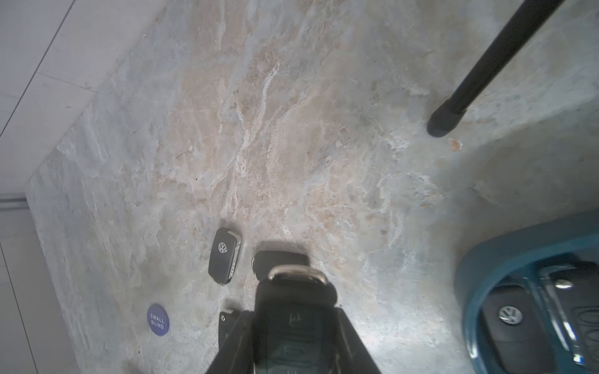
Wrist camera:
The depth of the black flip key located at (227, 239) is 257 millimetres.
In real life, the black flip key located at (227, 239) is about 69 millimetres long.
